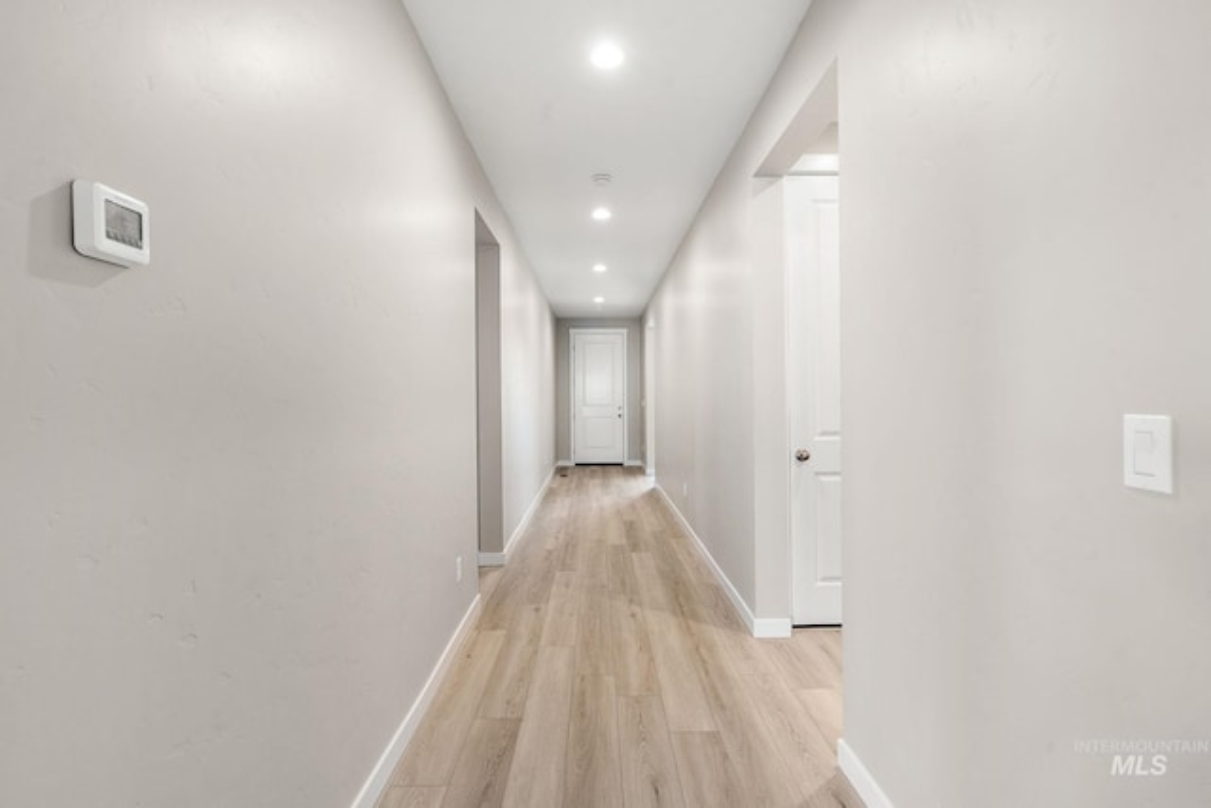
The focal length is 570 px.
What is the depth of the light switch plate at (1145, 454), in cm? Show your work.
Edges: (1147, 414), (1147, 491)
Actual span ≈ 10.4 cm
Span in pixels = 491 - 414 = 77 px
Distance from the camera = focal length * actual span / span in pixels = 570 * 10.4 / 77 = 77.0 cm
